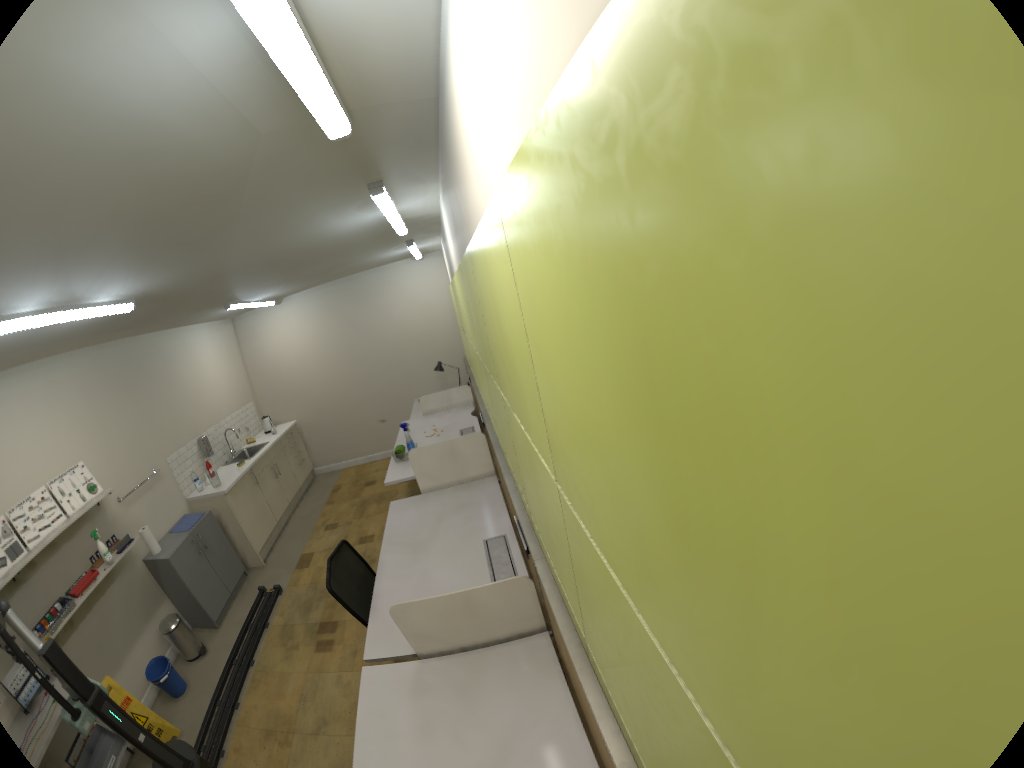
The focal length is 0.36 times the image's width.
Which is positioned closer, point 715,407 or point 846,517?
point 846,517

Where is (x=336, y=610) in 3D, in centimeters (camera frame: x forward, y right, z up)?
(228.0, -136.7, -176.4)

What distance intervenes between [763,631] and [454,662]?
54.75 inches

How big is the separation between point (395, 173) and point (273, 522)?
380.1cm

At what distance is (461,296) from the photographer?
2033mm

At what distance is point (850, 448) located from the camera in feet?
0.24

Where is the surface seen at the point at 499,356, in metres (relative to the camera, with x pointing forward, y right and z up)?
(0.900, -0.031, 0.067)

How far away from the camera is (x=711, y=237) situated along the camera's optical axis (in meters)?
0.11

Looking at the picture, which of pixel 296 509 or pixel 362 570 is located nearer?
pixel 362 570

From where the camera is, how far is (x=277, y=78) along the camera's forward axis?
0.51 m

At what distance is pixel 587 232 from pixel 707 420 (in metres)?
0.14

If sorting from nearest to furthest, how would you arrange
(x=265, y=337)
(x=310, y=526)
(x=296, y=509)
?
(x=310, y=526) < (x=296, y=509) < (x=265, y=337)

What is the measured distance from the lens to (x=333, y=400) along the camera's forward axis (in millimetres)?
4760

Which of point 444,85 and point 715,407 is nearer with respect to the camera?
point 715,407

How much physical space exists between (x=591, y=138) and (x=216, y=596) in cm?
384.6

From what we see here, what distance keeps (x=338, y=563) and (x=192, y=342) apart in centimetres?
364.4

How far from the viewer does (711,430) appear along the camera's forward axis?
145 mm

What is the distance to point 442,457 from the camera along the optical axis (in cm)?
239.3

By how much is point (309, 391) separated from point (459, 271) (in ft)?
13.25

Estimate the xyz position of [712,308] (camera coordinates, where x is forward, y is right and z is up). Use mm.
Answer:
(125, 77, 29)

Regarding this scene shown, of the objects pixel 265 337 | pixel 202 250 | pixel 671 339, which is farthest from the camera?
pixel 265 337

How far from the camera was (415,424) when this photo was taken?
3437mm

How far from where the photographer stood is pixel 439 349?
16.012 ft
